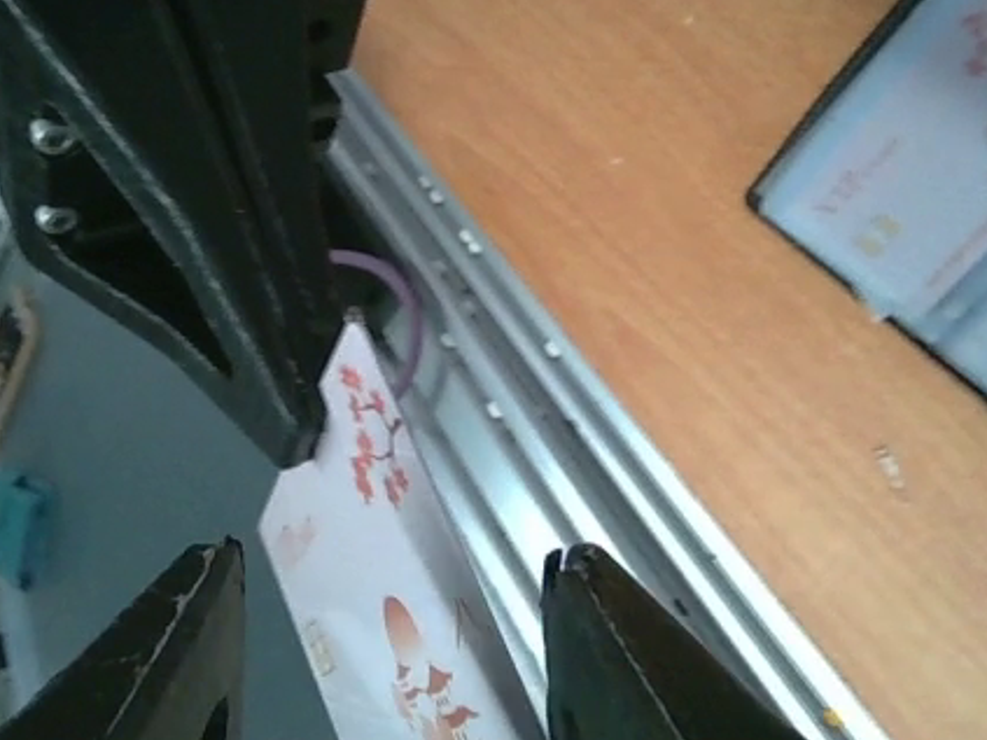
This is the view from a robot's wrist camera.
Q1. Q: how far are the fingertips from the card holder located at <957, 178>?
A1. Estimated at 25 centimetres.

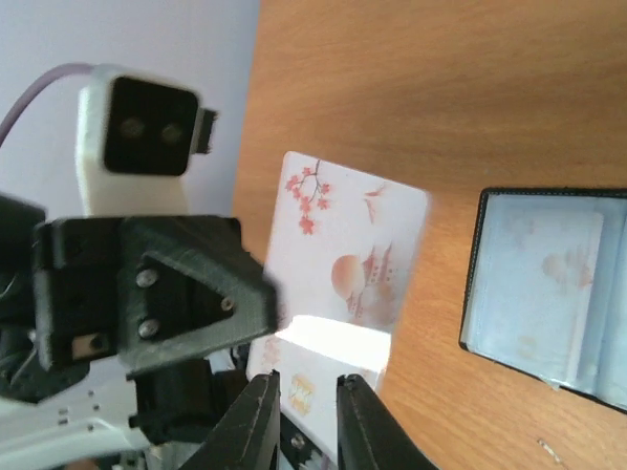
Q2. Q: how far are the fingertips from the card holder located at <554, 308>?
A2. Estimated at 17 centimetres.

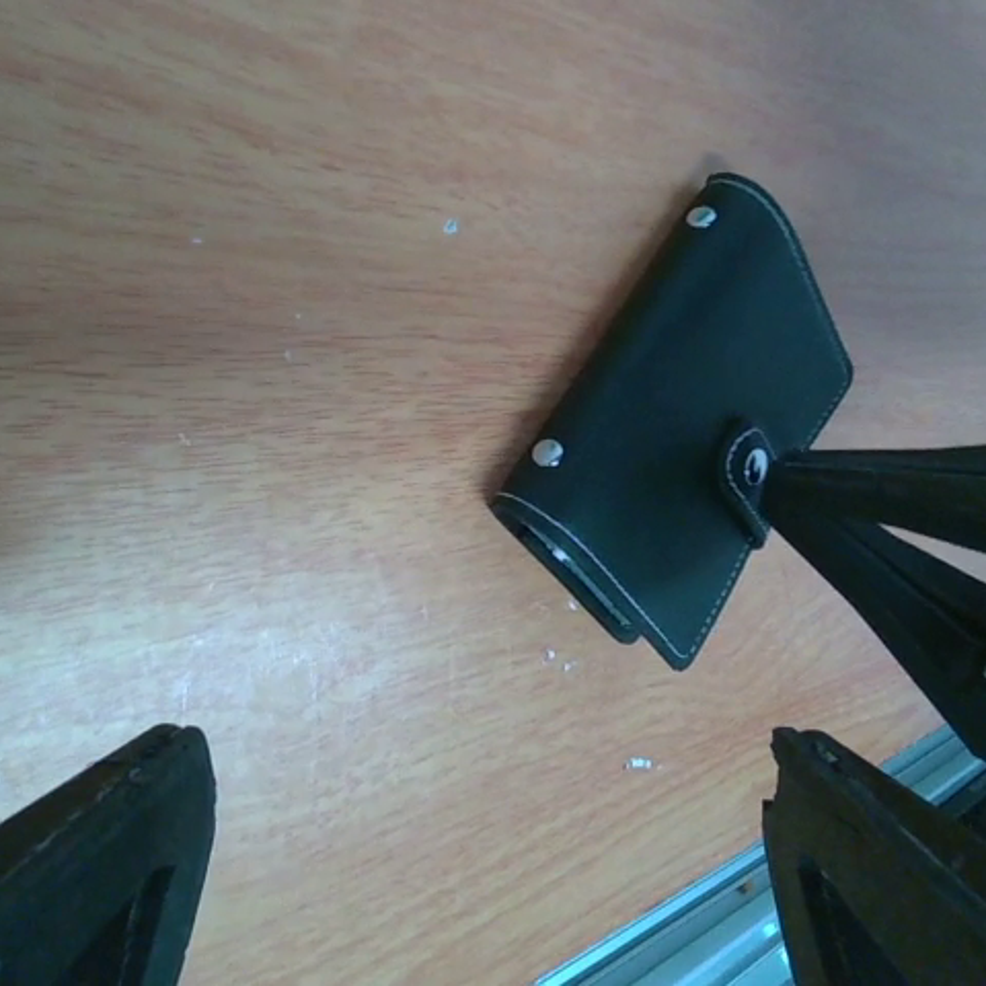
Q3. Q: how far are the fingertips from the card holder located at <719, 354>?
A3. Estimated at 13 centimetres.

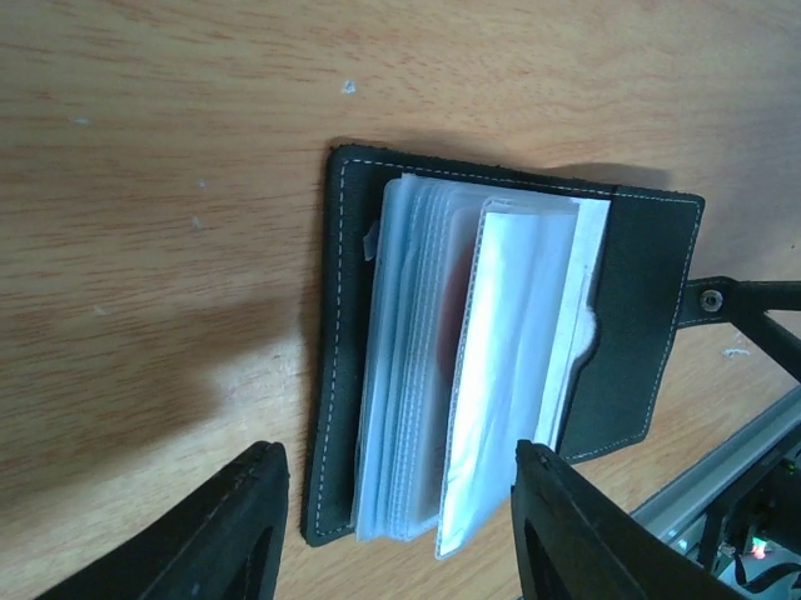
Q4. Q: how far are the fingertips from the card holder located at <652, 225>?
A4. Estimated at 13 centimetres.

